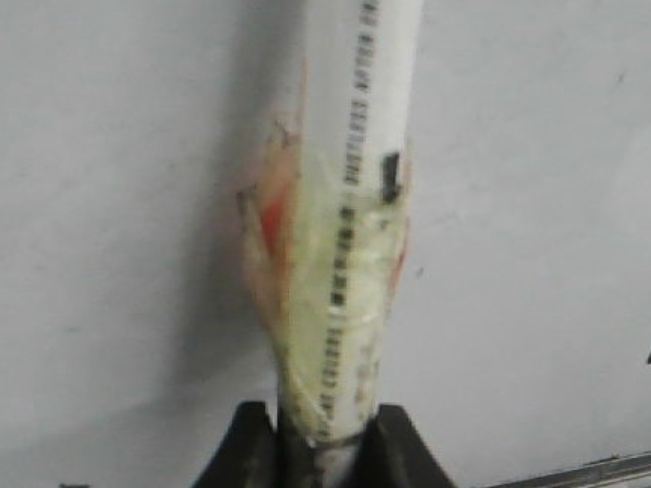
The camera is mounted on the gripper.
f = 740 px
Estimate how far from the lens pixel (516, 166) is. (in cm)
13 centimetres or so.

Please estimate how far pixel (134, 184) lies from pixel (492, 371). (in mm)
About 92 millimetres apart.

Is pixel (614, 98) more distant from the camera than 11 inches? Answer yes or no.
No

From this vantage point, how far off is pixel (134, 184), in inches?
It's about 4 inches away.

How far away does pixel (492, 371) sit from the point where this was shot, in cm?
16 centimetres from the camera.

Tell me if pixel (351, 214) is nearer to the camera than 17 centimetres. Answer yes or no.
Yes

